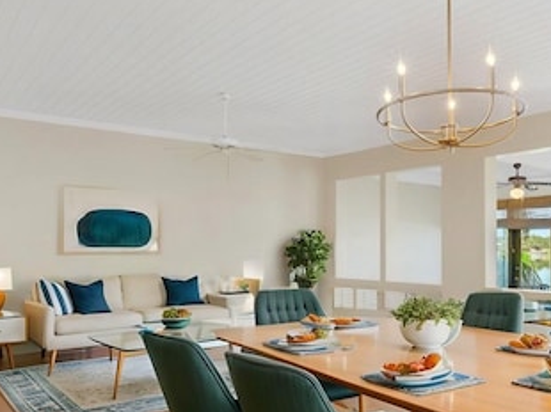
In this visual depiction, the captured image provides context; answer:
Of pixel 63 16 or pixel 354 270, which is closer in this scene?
pixel 63 16

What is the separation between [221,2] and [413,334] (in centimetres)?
220

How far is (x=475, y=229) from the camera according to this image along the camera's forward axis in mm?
5976

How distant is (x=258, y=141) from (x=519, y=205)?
466 centimetres

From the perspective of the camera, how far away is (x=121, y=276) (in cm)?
648

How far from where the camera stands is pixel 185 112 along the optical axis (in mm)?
5962

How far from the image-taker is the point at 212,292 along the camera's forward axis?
7.05 m

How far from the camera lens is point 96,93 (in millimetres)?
5299

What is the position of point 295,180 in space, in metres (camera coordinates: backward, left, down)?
(-8.12, -0.31, -0.36)

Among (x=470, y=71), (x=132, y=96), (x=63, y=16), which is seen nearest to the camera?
(x=63, y=16)

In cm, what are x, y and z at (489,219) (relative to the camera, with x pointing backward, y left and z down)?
(-589, -230, 15)

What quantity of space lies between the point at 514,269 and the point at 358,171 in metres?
2.58

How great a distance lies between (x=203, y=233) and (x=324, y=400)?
600cm

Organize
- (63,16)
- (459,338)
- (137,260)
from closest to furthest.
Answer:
(459,338), (63,16), (137,260)

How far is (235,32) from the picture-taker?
12.4ft

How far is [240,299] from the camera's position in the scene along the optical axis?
21.6 ft

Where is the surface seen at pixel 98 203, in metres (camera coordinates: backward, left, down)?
(-6.50, 1.99, -0.02)

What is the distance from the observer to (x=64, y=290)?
5834 millimetres

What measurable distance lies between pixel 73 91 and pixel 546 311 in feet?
15.3

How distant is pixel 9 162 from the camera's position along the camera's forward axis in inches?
239

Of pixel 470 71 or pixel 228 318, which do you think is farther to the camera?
pixel 228 318

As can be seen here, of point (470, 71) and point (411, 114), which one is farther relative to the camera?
point (411, 114)

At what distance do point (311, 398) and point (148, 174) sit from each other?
5825 mm
